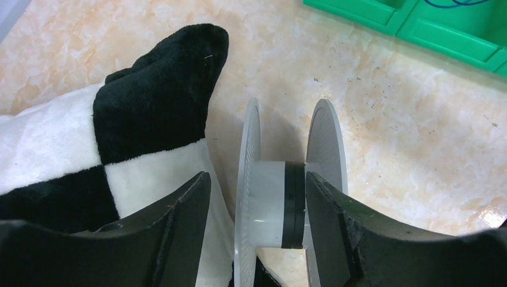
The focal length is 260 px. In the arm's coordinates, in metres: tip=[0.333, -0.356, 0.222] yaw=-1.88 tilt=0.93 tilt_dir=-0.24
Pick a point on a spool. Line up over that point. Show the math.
Spool: pixel (271, 215)
Spot straight below the gripper: (270, 166)
Gap right in the image ≈ 0.006 m
Gap up in the image ≈ -0.034 m
Image right, in the arm's axes = (cos(yaw), sin(yaw)) = (cos(-1.88), sin(-1.88)) = (-0.304, -0.953)
Image up, in the arm's axes = (-sin(yaw), cos(yaw)) = (0.953, -0.304)
Move = gap right · image right + gap up · image up = 0.006 · (-0.304, -0.953) + (-0.034) · (0.953, -0.304) = (-0.034, 0.005) m
New position = tip + move = (0.333, -0.356) + (-0.034, 0.005) = (0.299, -0.351) m
Distance to move = √((-0.034)² + 0.005²) = 0.034 m
Lined up to begin with (within 0.02 m)? 0.034 ≥ 0.02, so no
